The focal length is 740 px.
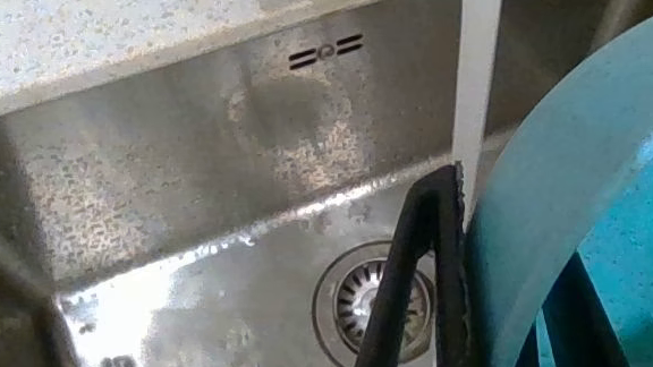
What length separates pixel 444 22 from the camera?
0.478m

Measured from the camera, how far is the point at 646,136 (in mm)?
80

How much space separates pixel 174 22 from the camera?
0.465 metres

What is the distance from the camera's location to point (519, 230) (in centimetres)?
9.7

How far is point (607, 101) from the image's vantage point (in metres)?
0.096

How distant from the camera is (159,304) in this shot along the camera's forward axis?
1.849 feet

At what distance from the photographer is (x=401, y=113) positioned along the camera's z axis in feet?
1.750

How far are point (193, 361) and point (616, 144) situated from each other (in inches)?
19.56

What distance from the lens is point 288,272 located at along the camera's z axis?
577 mm

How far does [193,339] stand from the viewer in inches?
21.76

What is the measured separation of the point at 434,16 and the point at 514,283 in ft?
1.318

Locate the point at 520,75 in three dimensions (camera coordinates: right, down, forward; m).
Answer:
(0.149, -0.082, 0.555)

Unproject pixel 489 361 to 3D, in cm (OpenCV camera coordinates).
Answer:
(2.1, 2.3, 9.0)

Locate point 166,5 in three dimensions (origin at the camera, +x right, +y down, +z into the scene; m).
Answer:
(-0.097, -0.109, 0.473)
